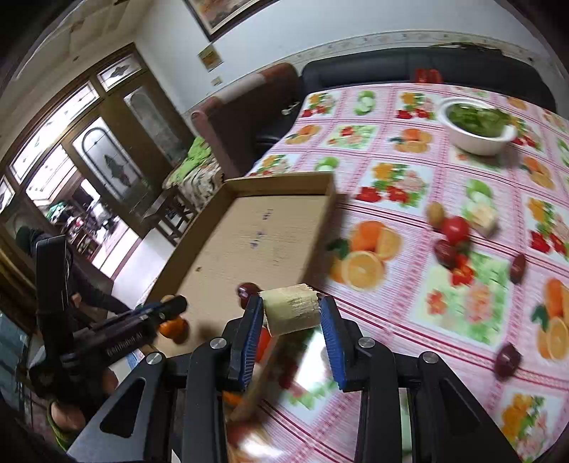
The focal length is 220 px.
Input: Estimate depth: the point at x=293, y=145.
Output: 1.4 feet
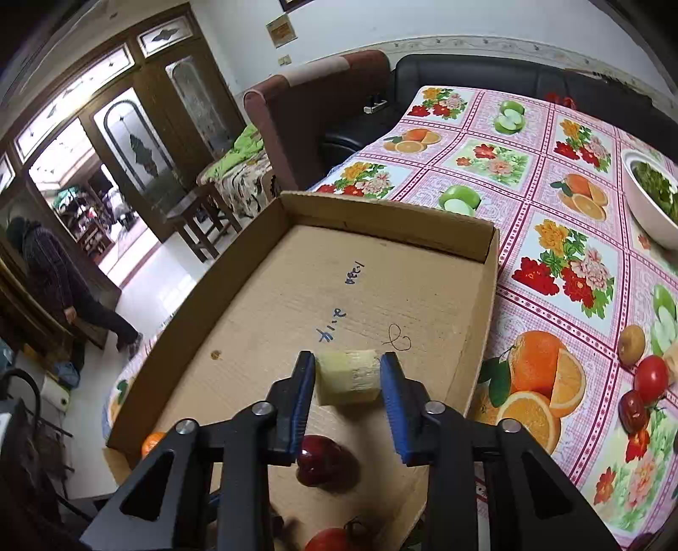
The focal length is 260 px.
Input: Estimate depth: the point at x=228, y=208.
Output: 5.6 feet
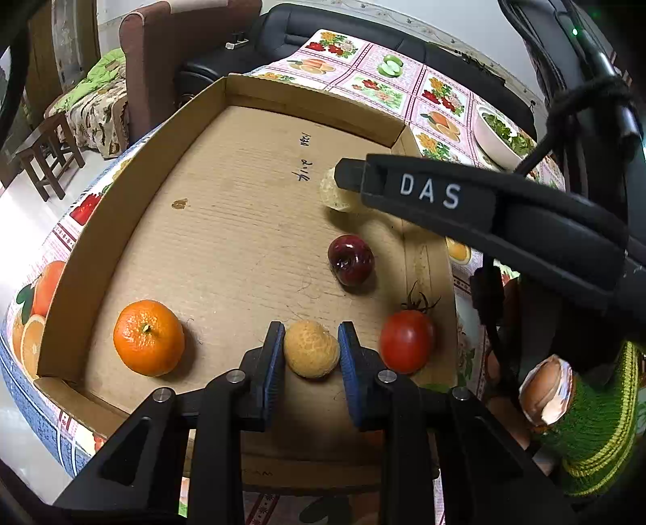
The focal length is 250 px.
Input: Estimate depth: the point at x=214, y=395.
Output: 0.2 feet
